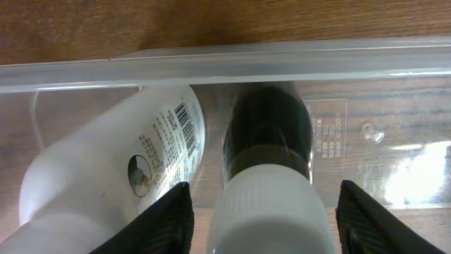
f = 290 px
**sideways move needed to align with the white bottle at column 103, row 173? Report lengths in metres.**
left: 0.046 m

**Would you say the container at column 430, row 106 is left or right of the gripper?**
right

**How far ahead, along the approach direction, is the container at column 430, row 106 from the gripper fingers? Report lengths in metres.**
0.082 m

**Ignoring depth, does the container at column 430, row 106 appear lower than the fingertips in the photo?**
no

